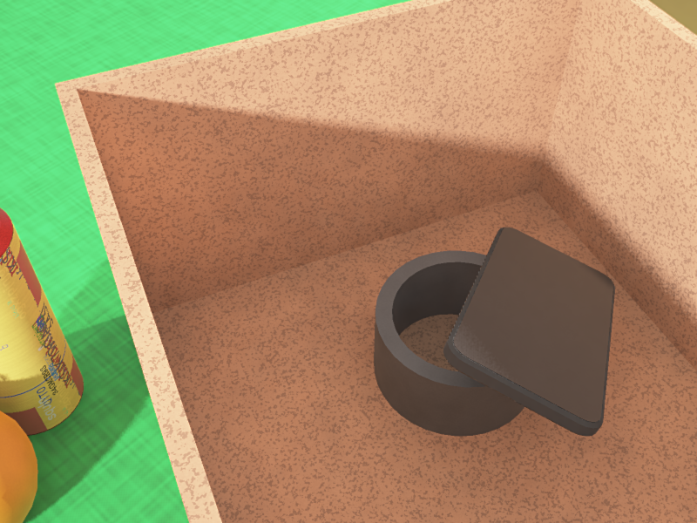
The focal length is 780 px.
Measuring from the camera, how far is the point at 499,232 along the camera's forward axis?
1.494 feet

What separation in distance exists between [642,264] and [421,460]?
0.182m

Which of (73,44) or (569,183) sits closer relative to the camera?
(569,183)

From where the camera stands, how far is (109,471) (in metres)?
0.414

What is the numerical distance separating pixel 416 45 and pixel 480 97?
6.6 cm

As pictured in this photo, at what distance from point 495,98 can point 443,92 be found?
4.0cm

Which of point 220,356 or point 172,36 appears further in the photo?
point 172,36

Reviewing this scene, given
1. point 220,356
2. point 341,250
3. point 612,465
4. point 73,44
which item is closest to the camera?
point 612,465

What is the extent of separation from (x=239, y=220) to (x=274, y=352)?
81 millimetres

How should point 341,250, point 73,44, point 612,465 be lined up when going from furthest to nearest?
point 73,44 > point 341,250 > point 612,465

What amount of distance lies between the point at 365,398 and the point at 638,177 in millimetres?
202

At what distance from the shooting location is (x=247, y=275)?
49.4 centimetres

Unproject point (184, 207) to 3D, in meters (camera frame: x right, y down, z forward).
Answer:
(-0.092, -0.030, 0.435)

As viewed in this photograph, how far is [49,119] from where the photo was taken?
24.45 inches

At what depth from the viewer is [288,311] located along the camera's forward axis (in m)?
0.483

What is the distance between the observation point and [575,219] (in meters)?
0.521

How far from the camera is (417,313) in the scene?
1.546 feet

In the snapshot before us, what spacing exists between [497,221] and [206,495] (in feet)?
1.170

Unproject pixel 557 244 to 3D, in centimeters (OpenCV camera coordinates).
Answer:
(14.0, -1.1, 52.1)

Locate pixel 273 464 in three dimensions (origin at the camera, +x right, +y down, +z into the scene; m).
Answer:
(-0.040, 0.108, 0.413)

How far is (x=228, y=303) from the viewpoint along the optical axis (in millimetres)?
488

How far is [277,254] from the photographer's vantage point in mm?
493
